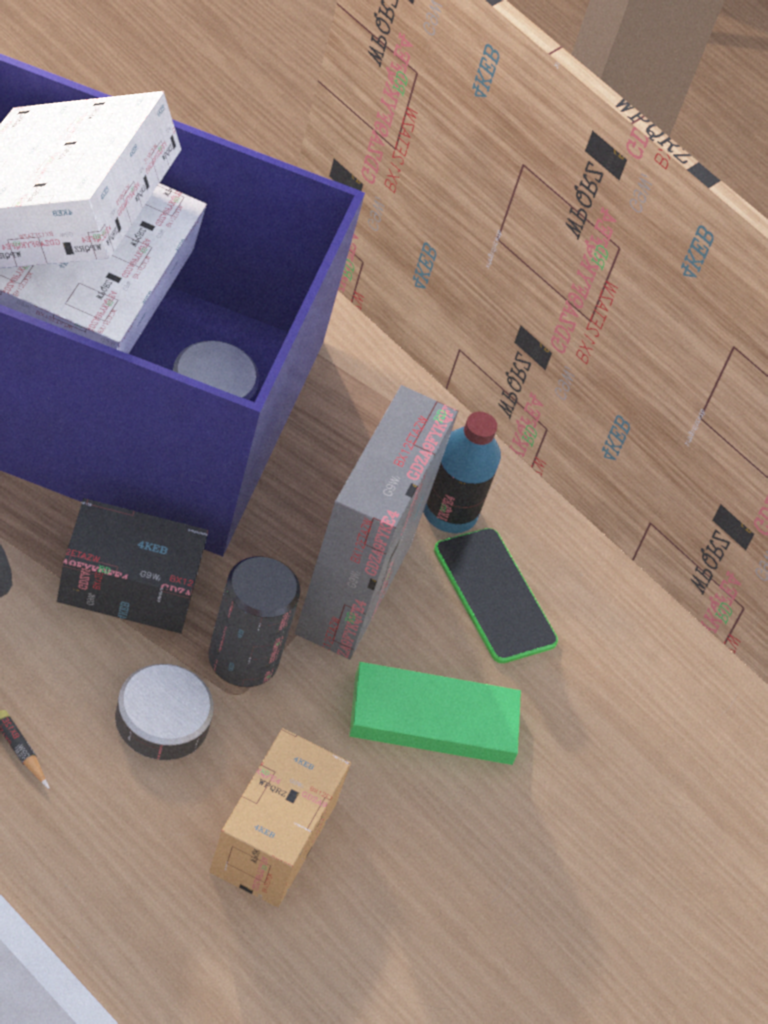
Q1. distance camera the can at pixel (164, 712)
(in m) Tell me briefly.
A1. Its depth is about 2.26 metres.

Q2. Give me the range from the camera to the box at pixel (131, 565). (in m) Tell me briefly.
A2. Maybe 2.31 metres.

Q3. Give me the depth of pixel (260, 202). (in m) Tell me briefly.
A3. The depth is 2.48 metres.

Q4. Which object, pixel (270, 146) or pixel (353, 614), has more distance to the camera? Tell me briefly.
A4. Probably pixel (270, 146).

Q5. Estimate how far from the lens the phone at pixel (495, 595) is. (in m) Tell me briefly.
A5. It's about 2.45 metres away.

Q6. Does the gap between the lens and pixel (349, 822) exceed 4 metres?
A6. No

